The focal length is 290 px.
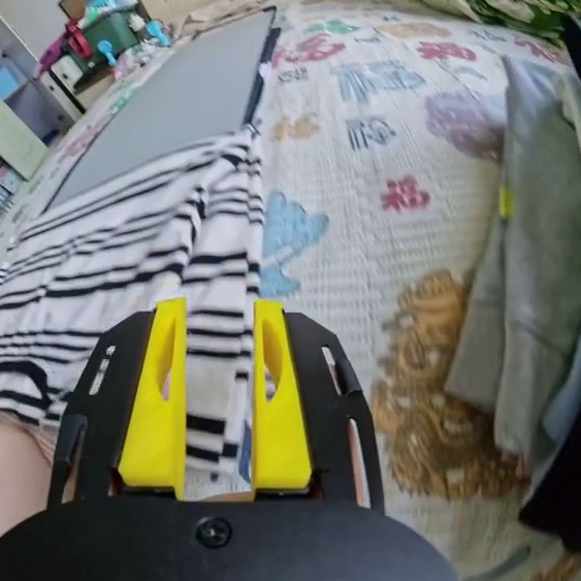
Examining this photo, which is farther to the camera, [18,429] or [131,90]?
[131,90]

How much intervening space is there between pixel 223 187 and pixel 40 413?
45.9 cm

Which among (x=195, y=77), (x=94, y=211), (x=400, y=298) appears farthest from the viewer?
(x=195, y=77)

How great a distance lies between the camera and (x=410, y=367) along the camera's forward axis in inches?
10.98

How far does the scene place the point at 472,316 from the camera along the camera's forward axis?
10.33 inches

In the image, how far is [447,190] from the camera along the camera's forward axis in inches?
14.36

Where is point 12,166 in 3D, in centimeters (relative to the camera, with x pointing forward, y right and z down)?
(203.6, -294.1, -148.9)

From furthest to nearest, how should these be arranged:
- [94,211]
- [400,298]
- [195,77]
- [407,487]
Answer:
[195,77], [94,211], [400,298], [407,487]

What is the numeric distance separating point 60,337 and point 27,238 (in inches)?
17.92

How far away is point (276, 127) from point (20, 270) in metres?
0.668

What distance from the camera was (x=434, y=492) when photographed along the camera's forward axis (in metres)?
0.215

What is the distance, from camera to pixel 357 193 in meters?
0.399

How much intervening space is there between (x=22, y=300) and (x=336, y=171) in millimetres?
652

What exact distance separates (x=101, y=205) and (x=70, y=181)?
1.030 ft

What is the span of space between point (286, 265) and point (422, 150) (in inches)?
11.27

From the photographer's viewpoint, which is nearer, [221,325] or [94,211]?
[221,325]

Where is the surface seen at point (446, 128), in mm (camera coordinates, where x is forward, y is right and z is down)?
(419, 273, -263)

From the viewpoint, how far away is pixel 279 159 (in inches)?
18.08

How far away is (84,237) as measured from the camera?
45.4cm

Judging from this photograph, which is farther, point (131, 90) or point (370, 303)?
point (131, 90)

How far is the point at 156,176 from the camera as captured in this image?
48.7 centimetres

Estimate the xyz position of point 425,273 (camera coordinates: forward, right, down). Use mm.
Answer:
(319, 154, -19)

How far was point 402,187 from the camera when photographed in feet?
1.259
